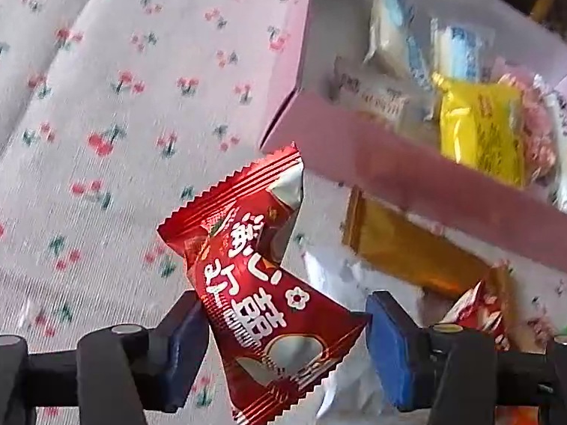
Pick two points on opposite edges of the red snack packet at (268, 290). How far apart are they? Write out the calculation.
True span: about 6.5 cm
Edge pixels: (223, 180), (309, 391)
Span in the image = sqrt((309 - 223)^2 + (391 - 180)^2) = 228 px
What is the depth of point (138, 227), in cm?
22.0
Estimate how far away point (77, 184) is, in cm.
22.0
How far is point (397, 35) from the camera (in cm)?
32.2
